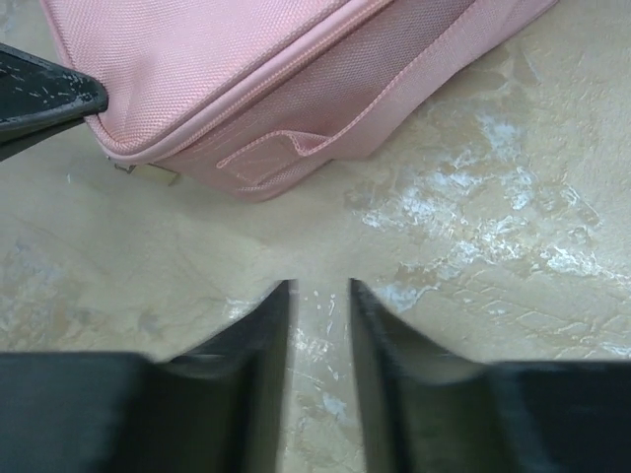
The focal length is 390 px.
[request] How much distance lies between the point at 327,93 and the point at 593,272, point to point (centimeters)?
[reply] Best guess: 14.8 cm.
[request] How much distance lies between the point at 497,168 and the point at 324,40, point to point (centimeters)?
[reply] Best guess: 11.6 cm.
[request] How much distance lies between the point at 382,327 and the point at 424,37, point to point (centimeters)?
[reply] Best guess: 12.0 cm.
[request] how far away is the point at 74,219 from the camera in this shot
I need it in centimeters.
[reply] I'd estimate 28.3 cm.
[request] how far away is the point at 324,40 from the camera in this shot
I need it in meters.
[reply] Somewhere near 0.133 m.
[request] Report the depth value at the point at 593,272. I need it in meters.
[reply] I'd estimate 0.181 m.
